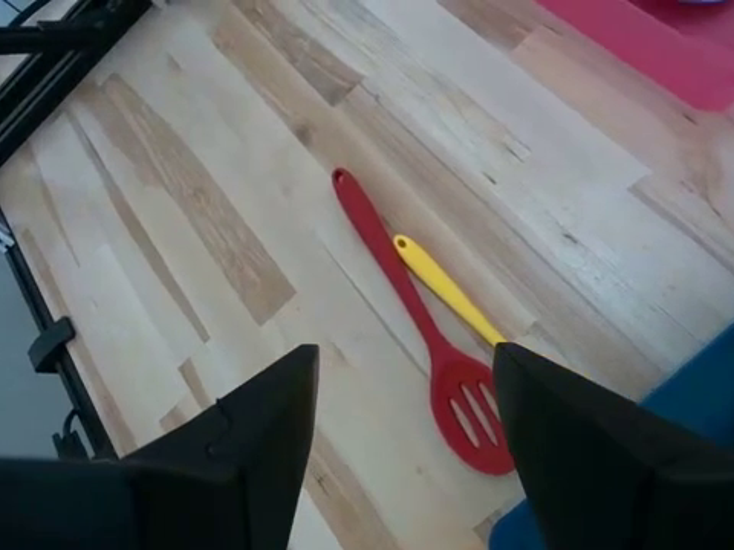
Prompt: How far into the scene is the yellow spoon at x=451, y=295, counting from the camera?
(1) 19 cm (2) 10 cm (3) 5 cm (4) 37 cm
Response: 4

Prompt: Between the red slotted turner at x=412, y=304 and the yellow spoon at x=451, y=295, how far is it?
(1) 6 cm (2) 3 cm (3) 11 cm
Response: 2

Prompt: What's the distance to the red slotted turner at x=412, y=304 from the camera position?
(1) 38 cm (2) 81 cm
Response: 1

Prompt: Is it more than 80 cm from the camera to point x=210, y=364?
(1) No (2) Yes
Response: 1

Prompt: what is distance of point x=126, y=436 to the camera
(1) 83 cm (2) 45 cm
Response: 2

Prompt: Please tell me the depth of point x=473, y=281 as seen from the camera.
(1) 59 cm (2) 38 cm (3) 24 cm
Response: 2

